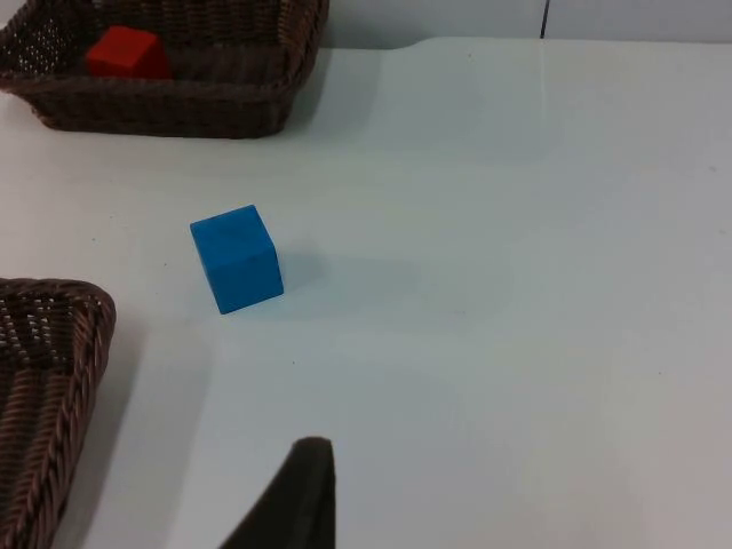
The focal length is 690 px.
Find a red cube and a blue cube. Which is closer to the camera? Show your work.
Red cube: pixel (128, 52), depth ~ 61.3 cm
Blue cube: pixel (235, 245), depth ~ 48.1 cm
Depths: 48.1 < 61.3
Closer: blue cube
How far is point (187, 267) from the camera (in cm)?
53.7
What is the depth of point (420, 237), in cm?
54.7
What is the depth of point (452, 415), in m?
0.442
